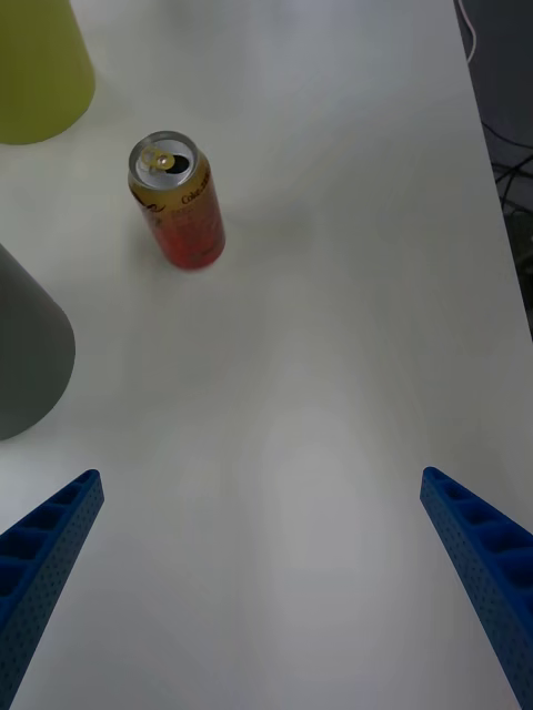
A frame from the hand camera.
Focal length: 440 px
- point-to-point distance pixel (124, 591)–the green bin at pixel (40, 67) (cm): 49
- the can at pixel (179, 202) to the gray bin at pixel (28, 356) dist (cm): 17
- greater camera distance (the can at pixel (179, 202), the green bin at pixel (40, 67)): green bin
- viewer distance to pixel (400, 475) (cm): 37
- depth to the gray bin at pixel (28, 356) (cm): 34
- pixel (153, 109) observed depth (cm): 49
- pixel (124, 591) depth estimate (cm): 36
- depth of pixel (203, 647) (cm): 34
